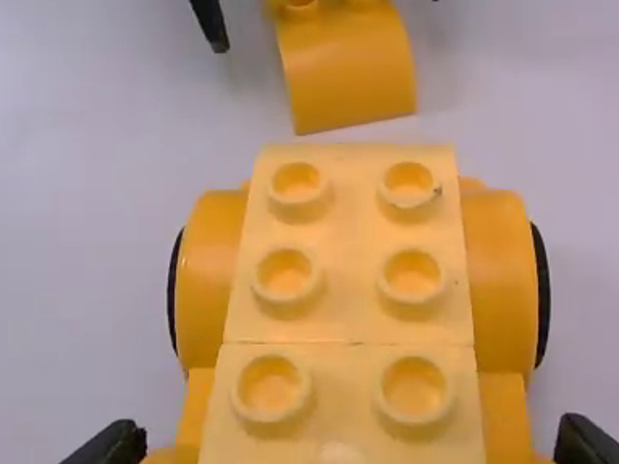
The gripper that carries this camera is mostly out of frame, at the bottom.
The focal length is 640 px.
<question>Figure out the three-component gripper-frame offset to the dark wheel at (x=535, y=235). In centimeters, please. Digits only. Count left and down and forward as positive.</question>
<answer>[-3.0, -2.6, +2.2]</answer>
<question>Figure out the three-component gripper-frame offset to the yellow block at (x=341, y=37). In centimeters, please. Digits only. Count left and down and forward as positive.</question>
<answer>[+0.2, -4.6, +8.9]</answer>
